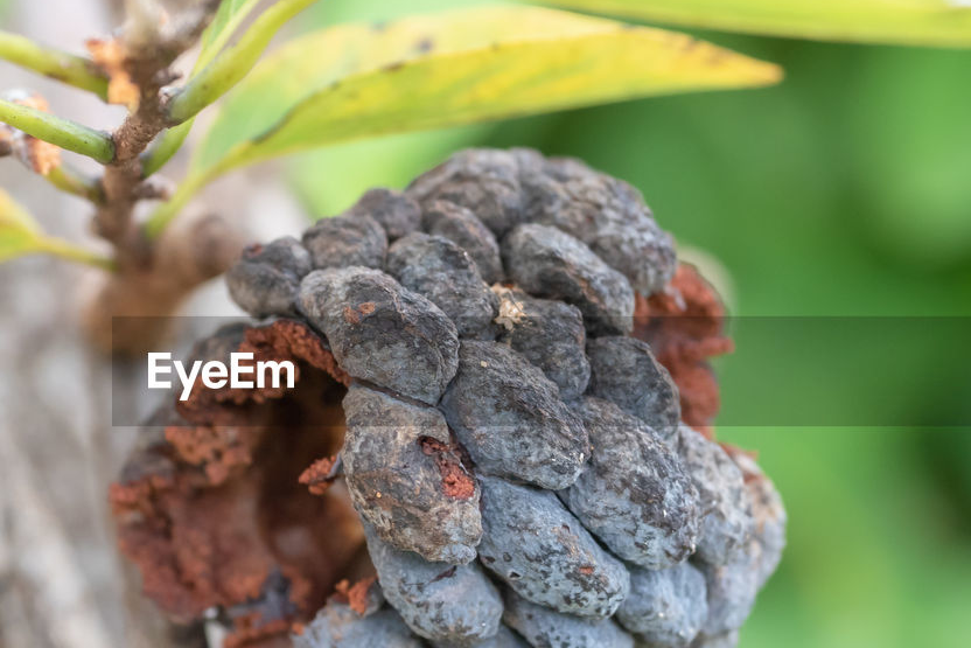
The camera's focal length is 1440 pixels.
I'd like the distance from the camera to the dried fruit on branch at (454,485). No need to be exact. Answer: ~12 cm.
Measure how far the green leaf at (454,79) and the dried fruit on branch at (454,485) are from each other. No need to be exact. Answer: ~5 cm.
